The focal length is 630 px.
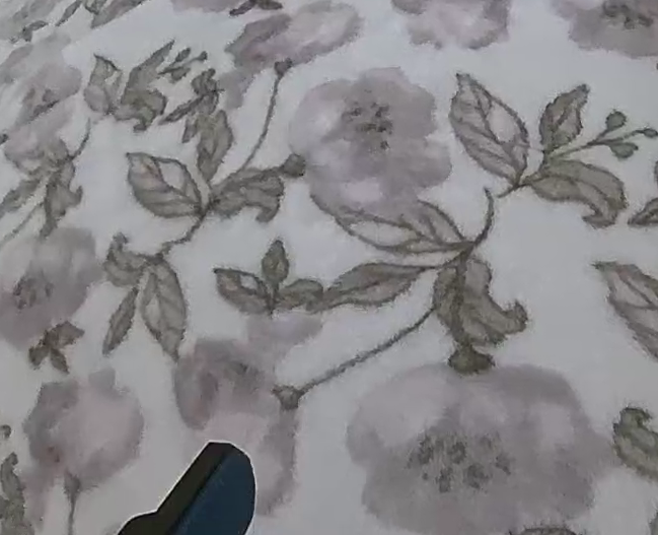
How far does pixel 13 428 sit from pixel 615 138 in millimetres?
273

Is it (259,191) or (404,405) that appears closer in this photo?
(404,405)

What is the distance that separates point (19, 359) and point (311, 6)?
21.4 centimetres

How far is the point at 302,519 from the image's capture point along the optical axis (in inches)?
7.36

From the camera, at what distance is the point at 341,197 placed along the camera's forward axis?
0.234 metres

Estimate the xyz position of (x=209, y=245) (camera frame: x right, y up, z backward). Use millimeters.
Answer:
(-48, 9, -245)

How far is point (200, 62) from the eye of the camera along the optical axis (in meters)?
0.299

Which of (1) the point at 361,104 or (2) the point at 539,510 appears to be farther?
(1) the point at 361,104

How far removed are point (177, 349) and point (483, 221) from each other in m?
0.121

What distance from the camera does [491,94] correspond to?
23.4cm

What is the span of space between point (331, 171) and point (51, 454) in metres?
0.161

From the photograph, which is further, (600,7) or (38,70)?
(38,70)

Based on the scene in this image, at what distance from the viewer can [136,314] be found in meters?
0.243

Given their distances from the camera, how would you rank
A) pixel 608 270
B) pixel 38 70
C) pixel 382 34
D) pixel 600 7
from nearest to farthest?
pixel 608 270 < pixel 600 7 < pixel 382 34 < pixel 38 70

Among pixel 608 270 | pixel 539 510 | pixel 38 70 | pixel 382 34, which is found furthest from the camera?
pixel 38 70

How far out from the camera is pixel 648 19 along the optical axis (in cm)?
22.6

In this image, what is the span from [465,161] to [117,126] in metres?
0.180

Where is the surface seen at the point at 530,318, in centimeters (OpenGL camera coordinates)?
(6.4, -1.6, -19.0)

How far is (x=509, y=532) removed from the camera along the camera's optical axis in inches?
6.48

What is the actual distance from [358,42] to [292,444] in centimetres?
17.5

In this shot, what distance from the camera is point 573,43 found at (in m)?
0.233

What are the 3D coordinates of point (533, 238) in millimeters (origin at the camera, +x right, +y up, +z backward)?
(69, 10, -202)

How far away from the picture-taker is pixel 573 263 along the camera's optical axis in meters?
0.193
